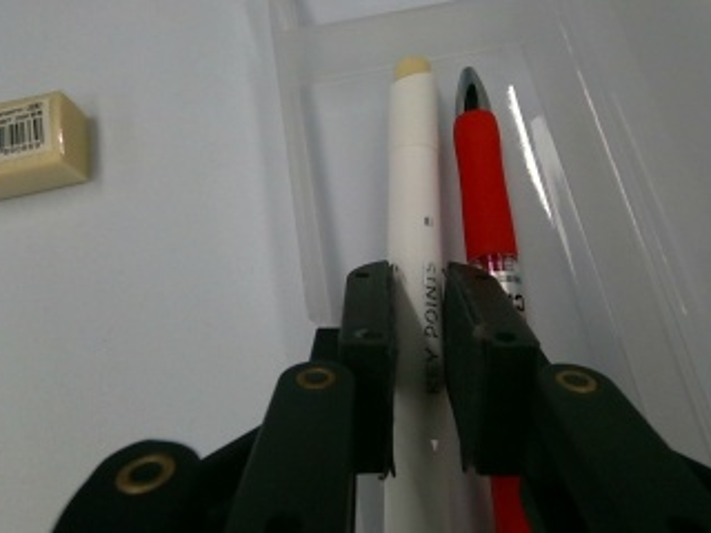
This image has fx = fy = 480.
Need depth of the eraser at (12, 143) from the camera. 12.8 centimetres
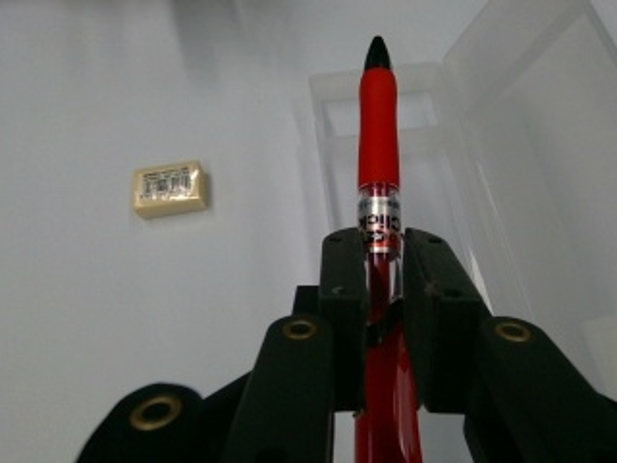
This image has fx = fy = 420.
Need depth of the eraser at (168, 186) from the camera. 20.8 centimetres
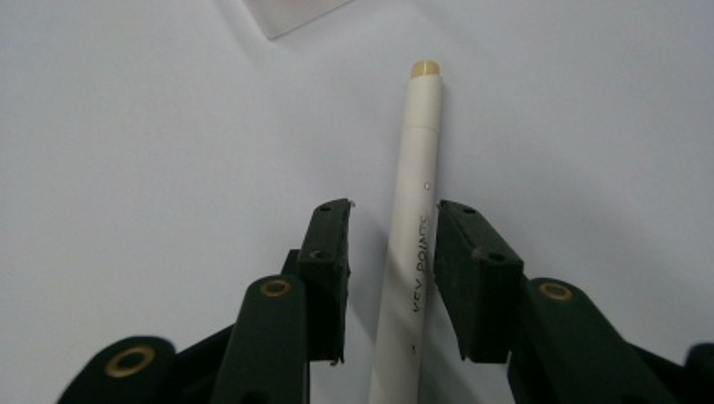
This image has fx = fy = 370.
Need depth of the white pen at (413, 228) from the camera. 11.4 centimetres
